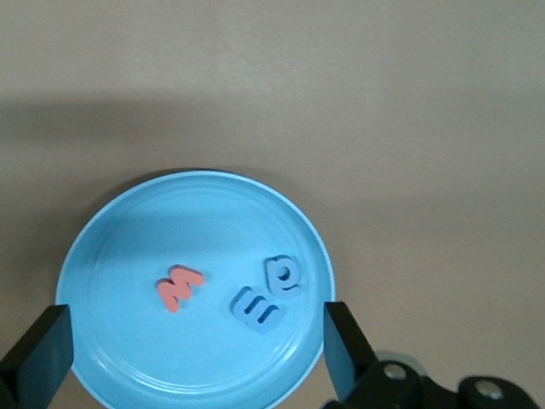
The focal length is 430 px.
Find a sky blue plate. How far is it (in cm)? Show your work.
Location: (196, 283)
Opposite edges: (58, 293), (333, 293)
Apparent size = 333 − 58 = 275 px
Actual size ≈ 19.3 cm
Distance = focal length × actual size / apparent size = 430 × 19.3 / 275 = 30.2 cm
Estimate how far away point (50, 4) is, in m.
0.289
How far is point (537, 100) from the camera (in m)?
0.338
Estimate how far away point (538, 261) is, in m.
0.357
